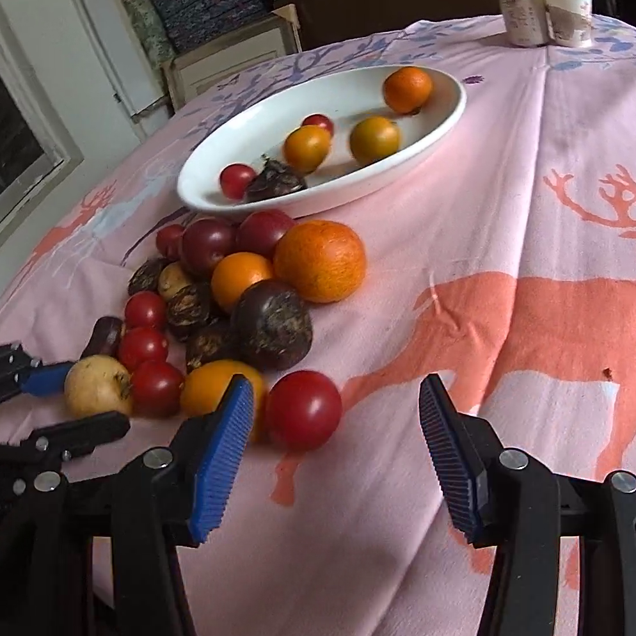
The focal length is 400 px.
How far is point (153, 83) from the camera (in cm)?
144.7
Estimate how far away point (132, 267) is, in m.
0.32
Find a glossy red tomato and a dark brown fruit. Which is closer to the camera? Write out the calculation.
Glossy red tomato: pixel (304, 403), depth ≈ 14.0 cm
Dark brown fruit: pixel (272, 325), depth ≈ 16.6 cm
Compare the depths: 14.0 < 16.6
Closer: glossy red tomato
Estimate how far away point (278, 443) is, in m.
0.14
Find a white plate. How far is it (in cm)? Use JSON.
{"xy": [347, 97], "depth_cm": 38.9}
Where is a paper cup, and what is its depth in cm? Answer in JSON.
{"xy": [567, 2], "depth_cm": 33.5}
